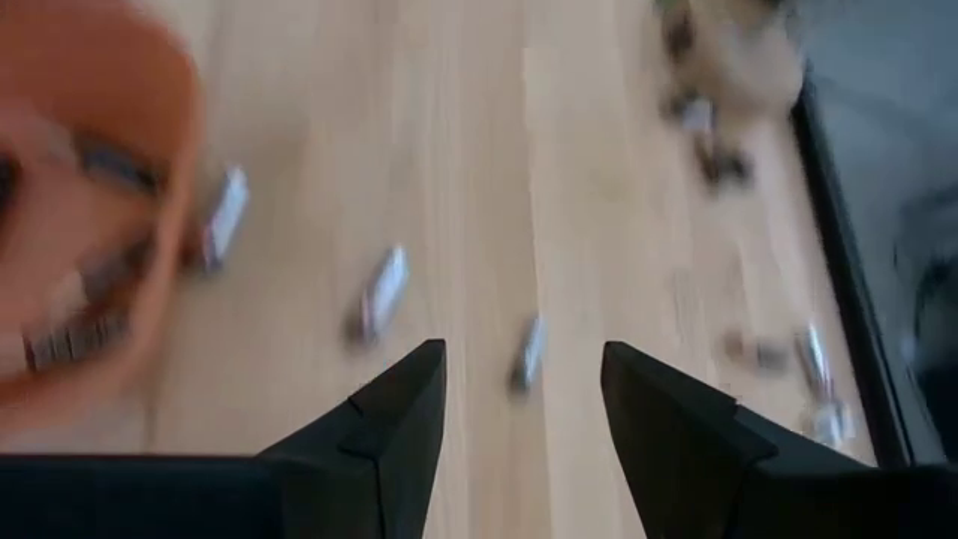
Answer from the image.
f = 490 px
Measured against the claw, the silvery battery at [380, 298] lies left.
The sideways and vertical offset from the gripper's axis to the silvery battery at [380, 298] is 2.5 inches to the left and 1.7 inches down.
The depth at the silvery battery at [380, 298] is 9.7 inches.
